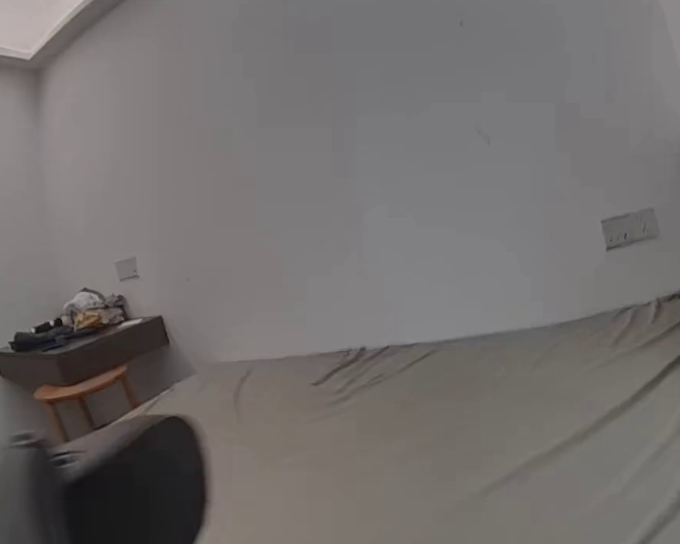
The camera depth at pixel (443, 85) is 4.3 ft.
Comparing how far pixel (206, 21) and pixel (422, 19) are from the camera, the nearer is pixel (422, 19).
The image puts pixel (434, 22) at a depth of 4.2 ft.
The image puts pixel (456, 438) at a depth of 2.8 ft.
